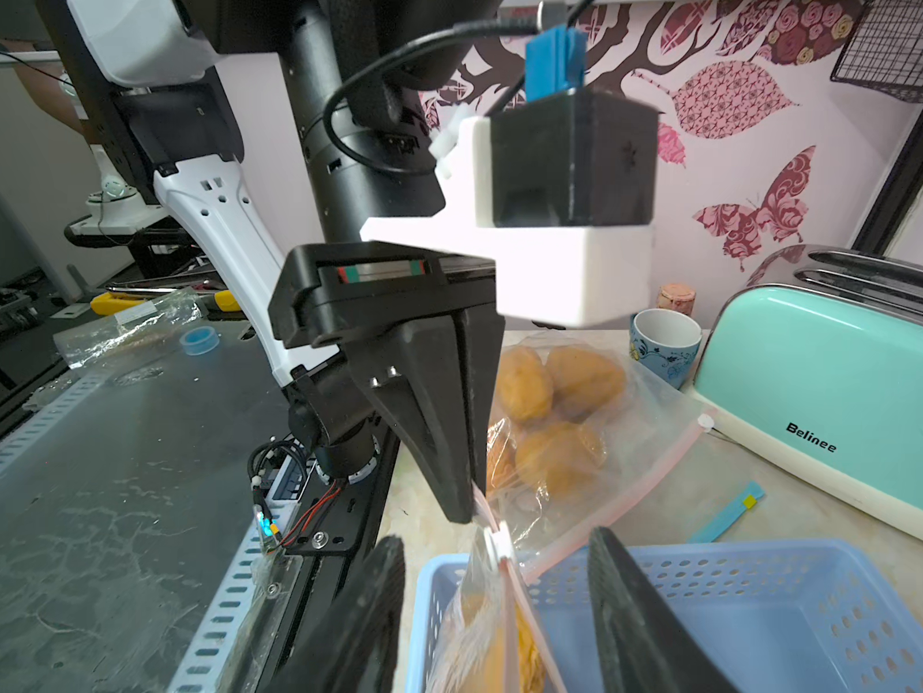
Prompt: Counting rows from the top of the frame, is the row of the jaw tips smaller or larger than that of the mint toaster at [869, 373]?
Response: larger

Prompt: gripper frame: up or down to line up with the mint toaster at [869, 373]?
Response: down

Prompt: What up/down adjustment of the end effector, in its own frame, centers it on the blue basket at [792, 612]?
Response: down by 25.9 cm

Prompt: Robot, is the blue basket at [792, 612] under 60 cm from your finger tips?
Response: yep

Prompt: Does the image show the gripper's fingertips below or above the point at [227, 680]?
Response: above

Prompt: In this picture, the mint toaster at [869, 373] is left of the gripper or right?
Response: right

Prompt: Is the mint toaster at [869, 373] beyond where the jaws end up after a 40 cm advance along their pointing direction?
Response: nope

